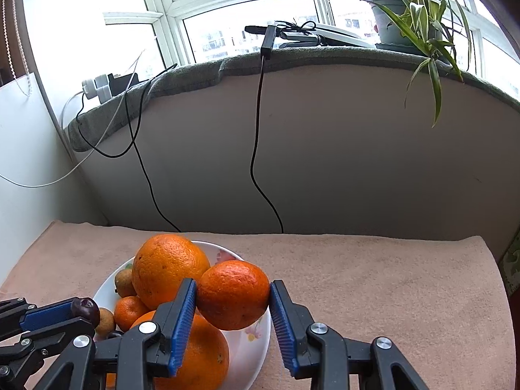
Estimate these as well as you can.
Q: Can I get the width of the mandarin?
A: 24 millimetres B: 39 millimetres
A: B
